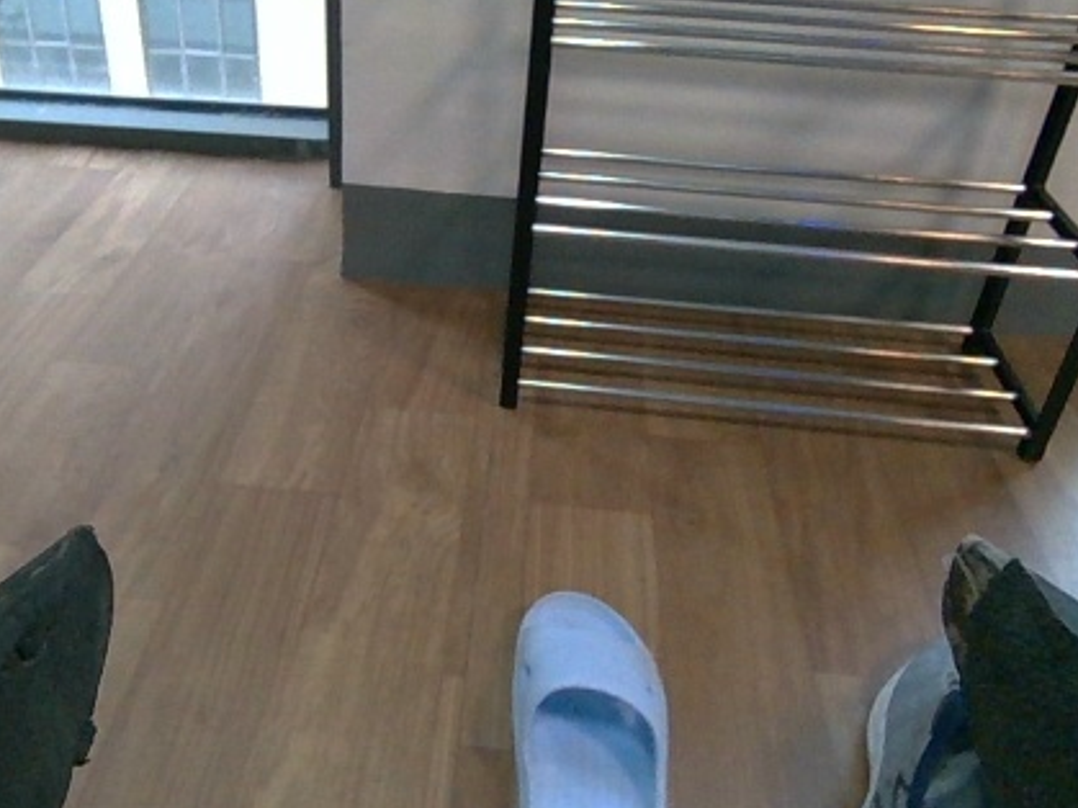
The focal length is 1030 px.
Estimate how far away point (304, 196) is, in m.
1.35
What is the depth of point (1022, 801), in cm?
8.7
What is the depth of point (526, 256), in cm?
92.2
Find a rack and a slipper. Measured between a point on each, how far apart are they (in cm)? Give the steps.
Rack: pixel (590, 346), depth ≈ 103.8 cm
Slipper: pixel (590, 706), depth ≈ 65.1 cm
Offset across the image ≈ 23.7 cm
Depth offset = 103.8 − 65.1 = 38.7 cm
Straight-line distance = √(offset across the image² + depth offset²) = √(23.7² + 38.7²) = 45.4 cm
